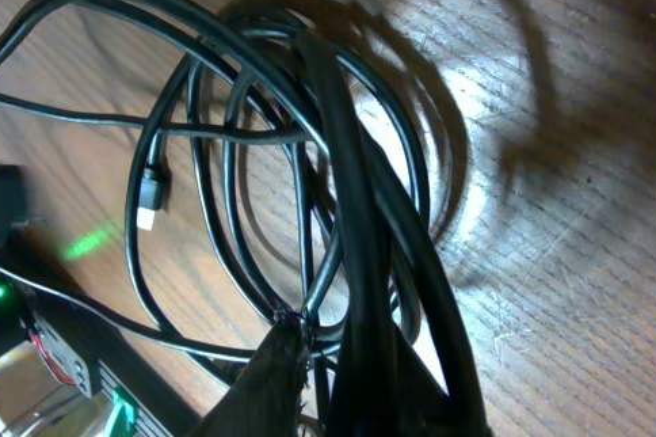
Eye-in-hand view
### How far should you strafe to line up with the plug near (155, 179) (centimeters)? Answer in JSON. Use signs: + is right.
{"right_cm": -7.8}

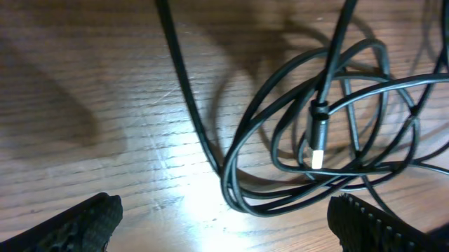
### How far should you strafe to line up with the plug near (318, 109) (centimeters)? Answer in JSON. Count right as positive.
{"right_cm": 4.1}

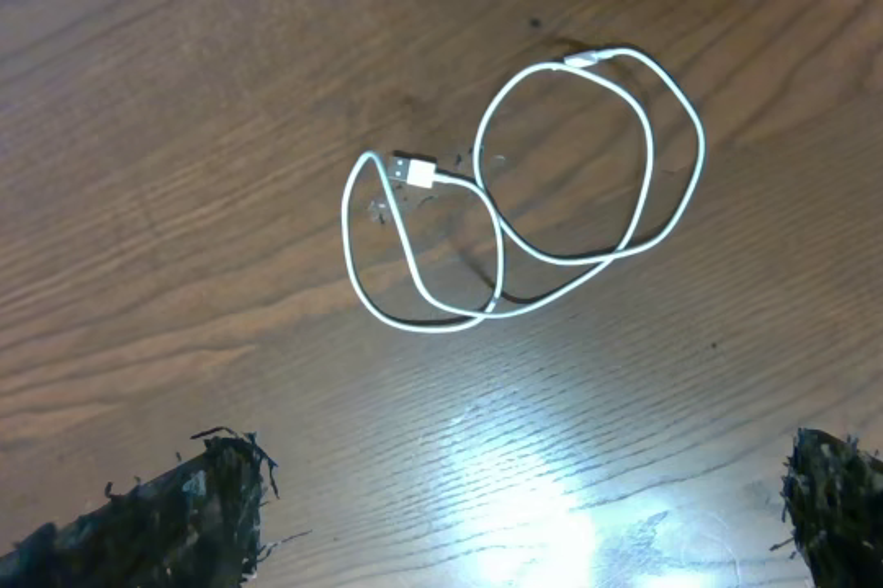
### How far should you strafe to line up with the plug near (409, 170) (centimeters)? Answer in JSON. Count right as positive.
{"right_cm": -5.7}

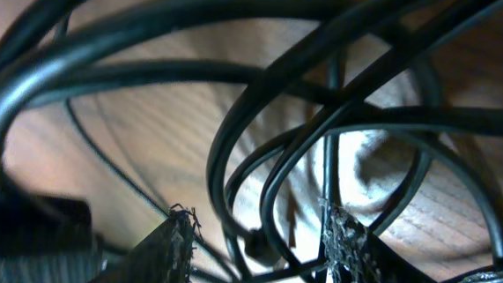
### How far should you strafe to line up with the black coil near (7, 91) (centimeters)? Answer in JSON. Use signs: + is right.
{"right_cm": -4.1}

